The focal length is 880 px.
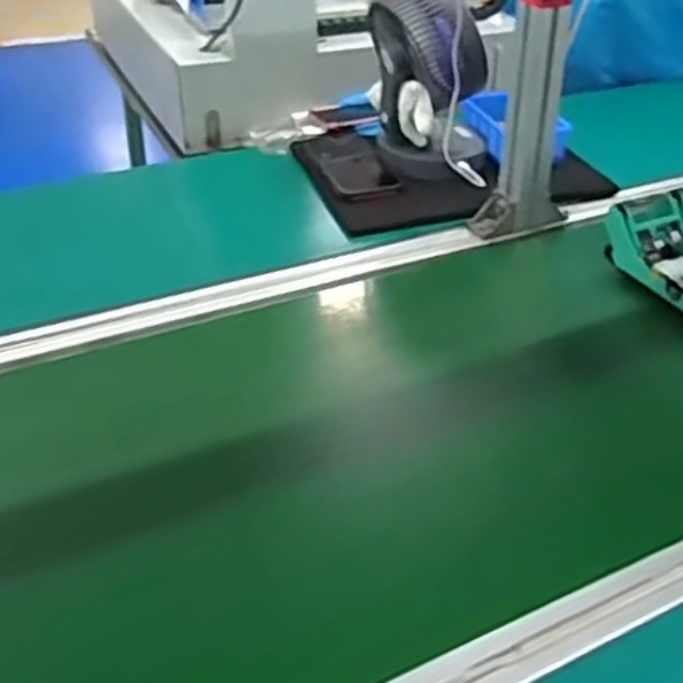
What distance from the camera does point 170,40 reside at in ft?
3.798

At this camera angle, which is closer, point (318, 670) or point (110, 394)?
point (318, 670)

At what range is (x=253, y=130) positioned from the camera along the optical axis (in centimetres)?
116.1

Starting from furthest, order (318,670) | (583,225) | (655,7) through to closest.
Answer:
(655,7) → (583,225) → (318,670)

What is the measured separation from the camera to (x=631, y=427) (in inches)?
31.00

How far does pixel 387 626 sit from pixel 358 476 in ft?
0.391

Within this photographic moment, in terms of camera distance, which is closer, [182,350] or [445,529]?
[445,529]

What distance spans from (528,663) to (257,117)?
81.0 centimetres

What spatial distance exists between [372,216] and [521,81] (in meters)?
0.220

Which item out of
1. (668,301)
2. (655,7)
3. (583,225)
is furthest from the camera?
(655,7)

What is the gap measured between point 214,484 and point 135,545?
0.241 feet

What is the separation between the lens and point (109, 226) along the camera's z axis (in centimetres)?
131.3

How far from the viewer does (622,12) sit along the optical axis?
1.260m

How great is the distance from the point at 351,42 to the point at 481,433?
619 mm

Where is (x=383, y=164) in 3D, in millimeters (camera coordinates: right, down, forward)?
(51, -218, 1058)

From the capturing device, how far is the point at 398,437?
790 millimetres

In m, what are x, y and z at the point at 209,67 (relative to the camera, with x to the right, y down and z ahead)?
(-0.168, -0.347, 1.094)

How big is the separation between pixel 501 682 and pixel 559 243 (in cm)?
53.6

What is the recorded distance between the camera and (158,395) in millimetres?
867

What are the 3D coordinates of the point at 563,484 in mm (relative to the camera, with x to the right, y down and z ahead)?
(195, 123, 780)

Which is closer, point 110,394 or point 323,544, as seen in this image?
point 323,544

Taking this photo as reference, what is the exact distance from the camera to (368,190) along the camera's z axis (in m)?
0.987

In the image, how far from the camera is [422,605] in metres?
0.751
